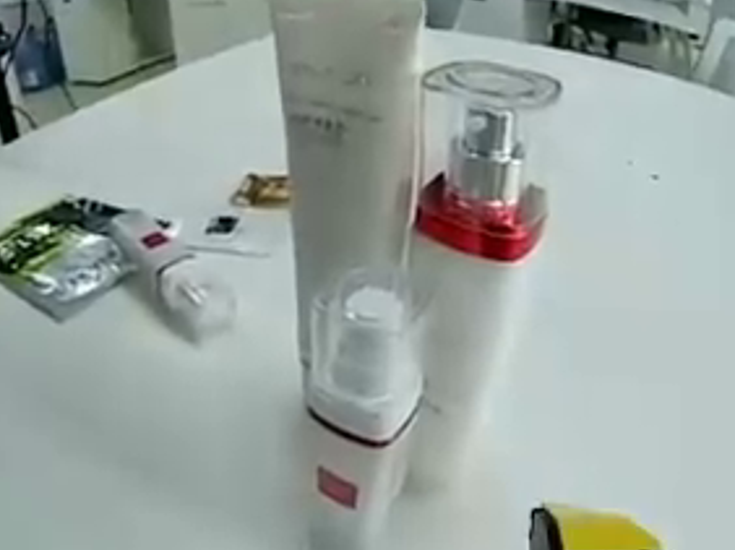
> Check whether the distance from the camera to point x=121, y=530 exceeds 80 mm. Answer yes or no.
yes
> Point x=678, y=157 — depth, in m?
I'd say 0.570 m.
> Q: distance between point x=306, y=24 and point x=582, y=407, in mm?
Approximately 226 mm.
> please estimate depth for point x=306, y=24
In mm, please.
169 mm or so.
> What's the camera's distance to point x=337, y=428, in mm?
Looks like 156 mm.
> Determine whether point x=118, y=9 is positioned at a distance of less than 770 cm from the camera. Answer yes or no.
yes
